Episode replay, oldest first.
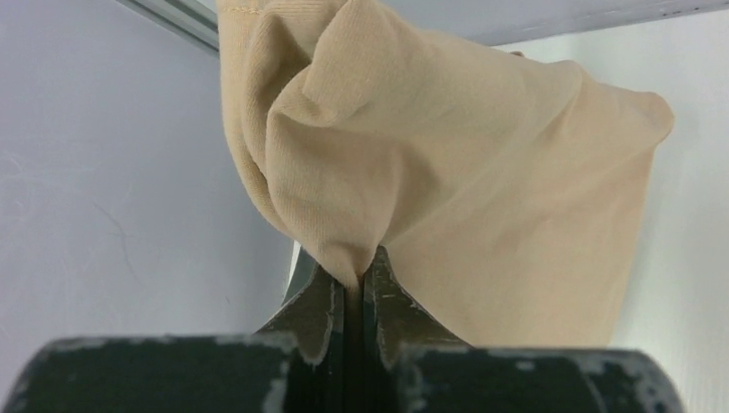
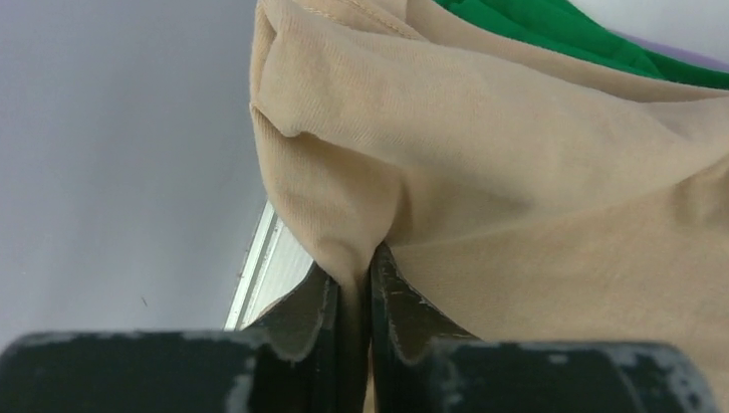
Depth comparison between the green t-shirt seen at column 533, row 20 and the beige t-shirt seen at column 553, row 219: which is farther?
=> green t-shirt
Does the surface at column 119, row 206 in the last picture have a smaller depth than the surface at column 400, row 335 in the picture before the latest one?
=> Nope.
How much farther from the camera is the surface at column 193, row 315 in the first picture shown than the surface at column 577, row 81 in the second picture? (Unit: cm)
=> 29.0
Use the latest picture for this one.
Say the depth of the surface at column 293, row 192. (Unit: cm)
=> 11.9
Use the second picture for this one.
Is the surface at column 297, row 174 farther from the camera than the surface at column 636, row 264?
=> Nope.
